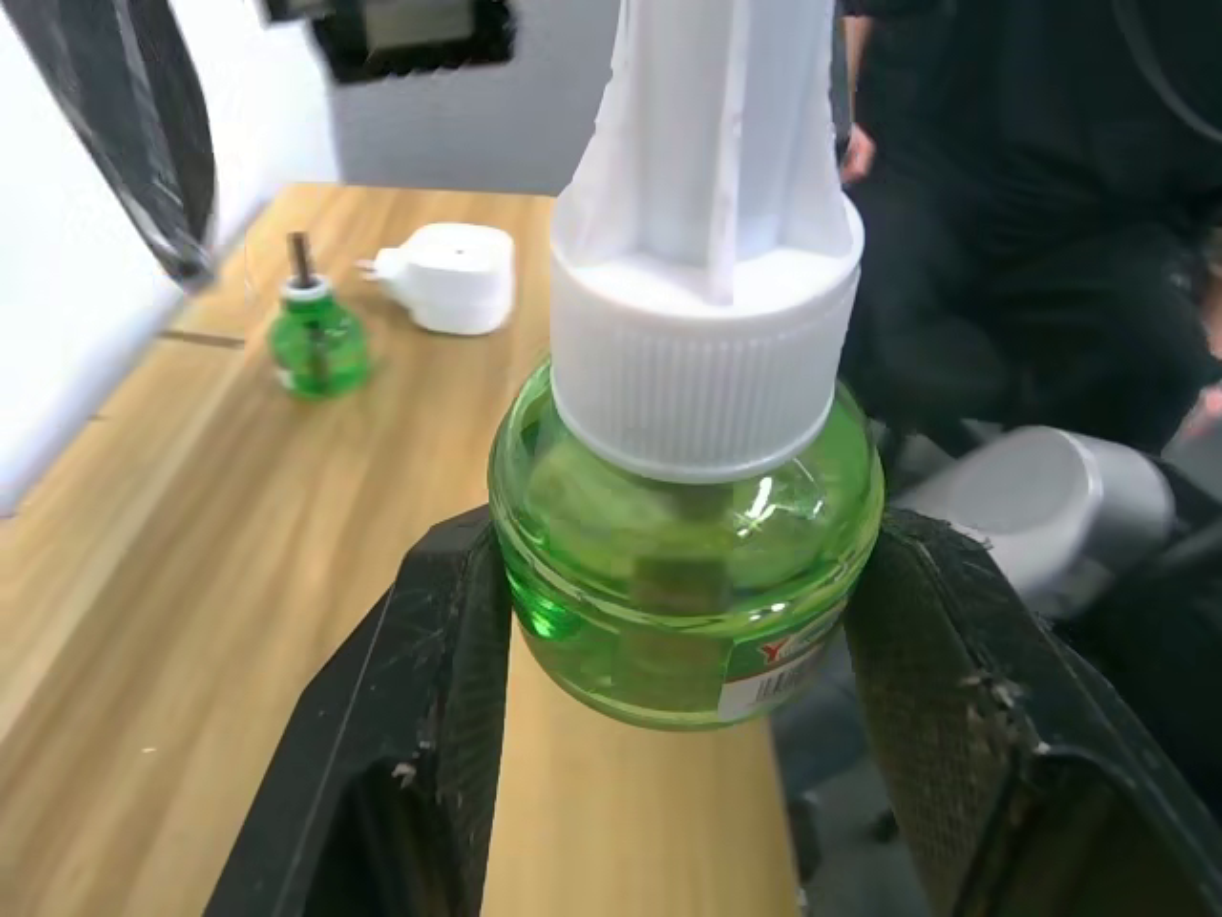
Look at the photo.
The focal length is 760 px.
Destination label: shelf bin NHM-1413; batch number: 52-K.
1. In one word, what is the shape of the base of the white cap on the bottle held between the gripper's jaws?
Round
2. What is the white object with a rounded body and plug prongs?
A plug-in vaporizer heater
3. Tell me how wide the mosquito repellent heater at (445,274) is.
8 cm
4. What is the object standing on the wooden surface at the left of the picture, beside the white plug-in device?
It is a small green bottle with a dark wick protruding from its top.
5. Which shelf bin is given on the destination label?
The shelf bin given on the label is NHM-1413.
